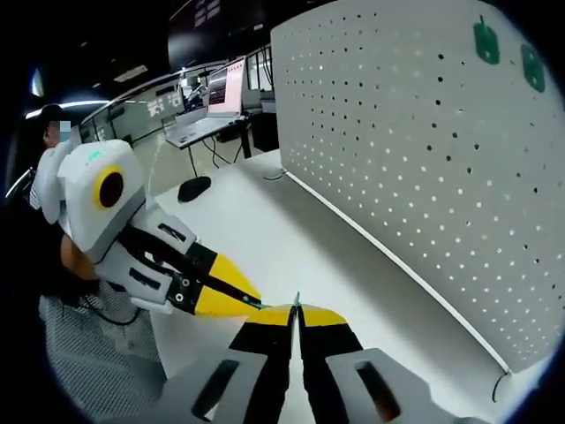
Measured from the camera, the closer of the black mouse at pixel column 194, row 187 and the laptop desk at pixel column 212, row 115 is the black mouse.
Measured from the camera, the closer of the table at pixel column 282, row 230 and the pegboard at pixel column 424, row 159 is the pegboard.
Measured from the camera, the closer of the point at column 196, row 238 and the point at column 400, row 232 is the point at column 196, row 238.
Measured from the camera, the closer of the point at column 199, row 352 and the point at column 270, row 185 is the point at column 199, row 352.
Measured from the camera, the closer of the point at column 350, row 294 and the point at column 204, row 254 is the point at column 204, row 254.
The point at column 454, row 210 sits 5.8 inches from the camera.
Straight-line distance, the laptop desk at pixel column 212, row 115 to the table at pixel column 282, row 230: 28.7 inches.
